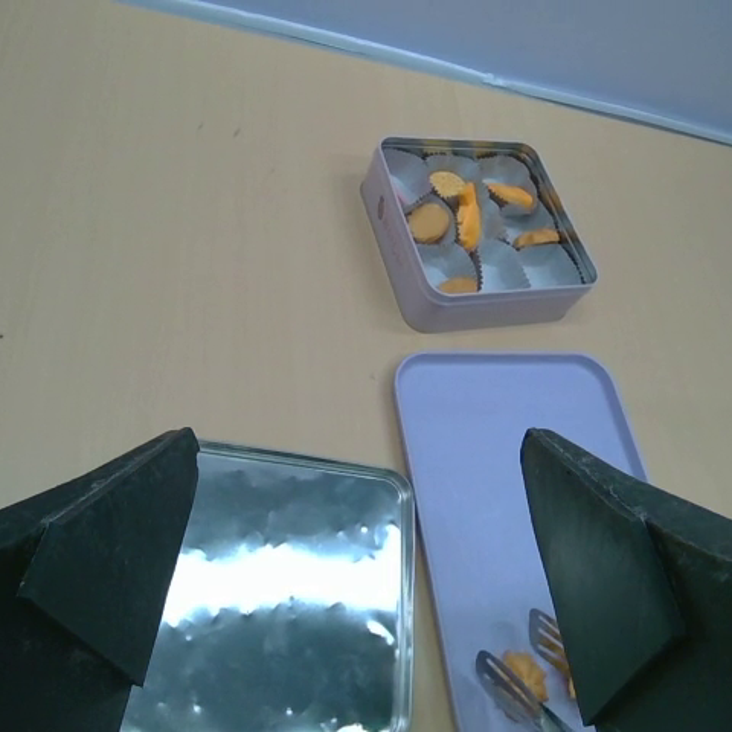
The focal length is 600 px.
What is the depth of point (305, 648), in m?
0.38
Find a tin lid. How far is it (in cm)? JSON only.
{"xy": [273, 595], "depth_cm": 39.1}
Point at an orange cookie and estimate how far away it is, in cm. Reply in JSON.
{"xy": [528, 665], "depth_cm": 41.0}
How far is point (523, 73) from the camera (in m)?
0.76
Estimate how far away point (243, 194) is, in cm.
53.7
